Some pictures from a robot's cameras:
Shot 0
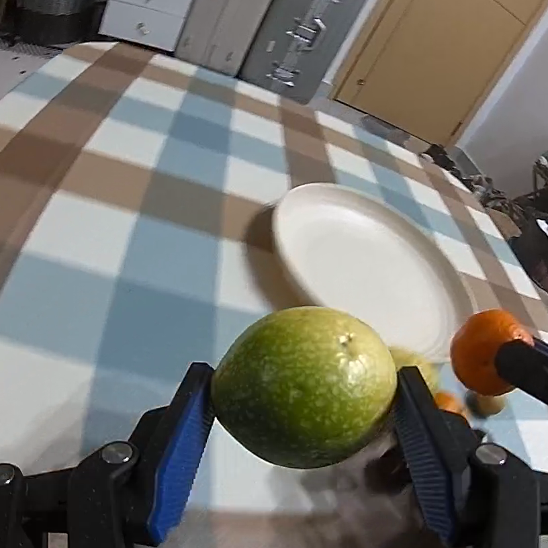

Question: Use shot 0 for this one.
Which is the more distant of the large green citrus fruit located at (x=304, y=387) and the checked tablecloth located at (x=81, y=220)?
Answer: The checked tablecloth

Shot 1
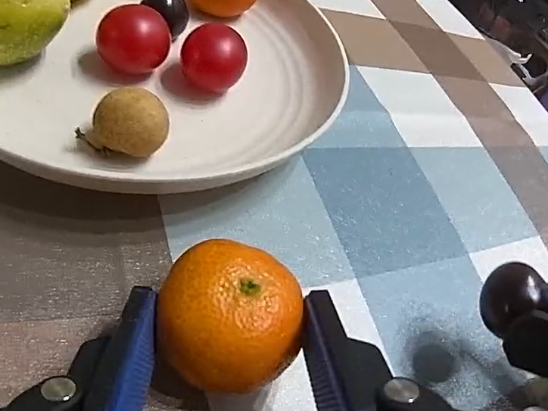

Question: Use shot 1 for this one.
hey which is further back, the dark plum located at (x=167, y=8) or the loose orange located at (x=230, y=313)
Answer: The dark plum

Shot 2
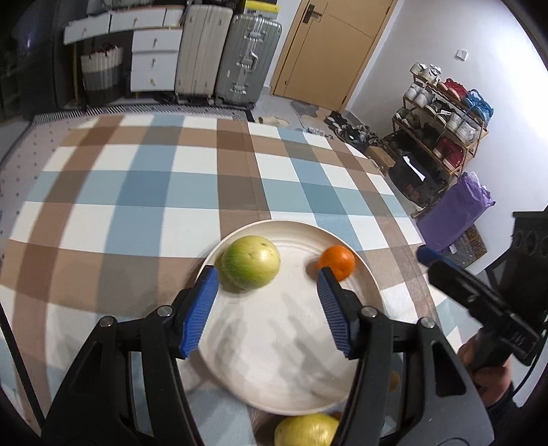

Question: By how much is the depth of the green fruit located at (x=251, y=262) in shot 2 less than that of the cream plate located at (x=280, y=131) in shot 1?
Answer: 32 millimeters

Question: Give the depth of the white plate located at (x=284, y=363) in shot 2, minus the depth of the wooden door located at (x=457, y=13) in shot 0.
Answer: -1770 millimeters

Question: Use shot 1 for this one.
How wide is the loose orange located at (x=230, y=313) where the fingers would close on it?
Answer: 37 millimeters

